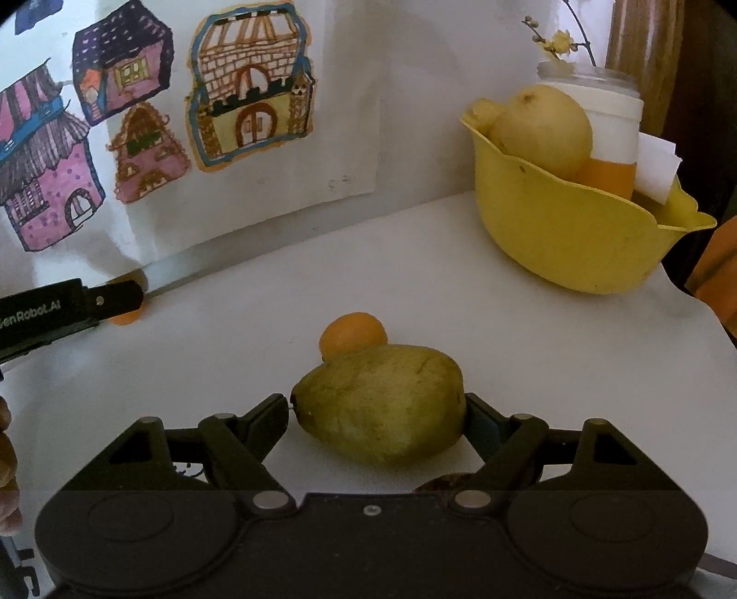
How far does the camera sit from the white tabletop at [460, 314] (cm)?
21.7
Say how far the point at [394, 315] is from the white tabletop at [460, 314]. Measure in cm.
4.3
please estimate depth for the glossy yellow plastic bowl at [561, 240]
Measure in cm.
19.0
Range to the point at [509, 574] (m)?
0.036
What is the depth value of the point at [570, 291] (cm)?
23.6
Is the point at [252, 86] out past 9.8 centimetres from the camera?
yes
